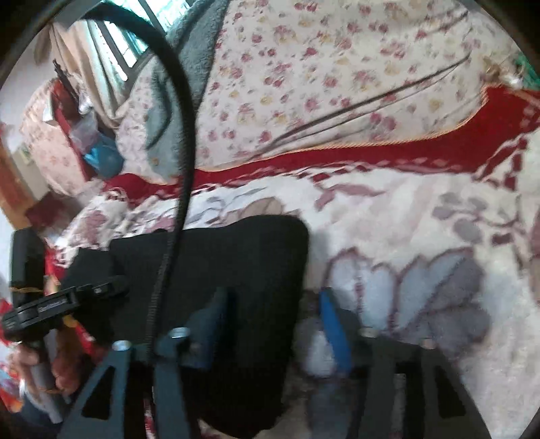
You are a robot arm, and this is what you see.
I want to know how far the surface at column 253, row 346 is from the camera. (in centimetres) 8.9
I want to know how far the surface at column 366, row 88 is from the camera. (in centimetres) 26.7
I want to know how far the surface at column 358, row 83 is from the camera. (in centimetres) 27.2
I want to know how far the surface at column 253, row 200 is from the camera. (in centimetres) 24.2
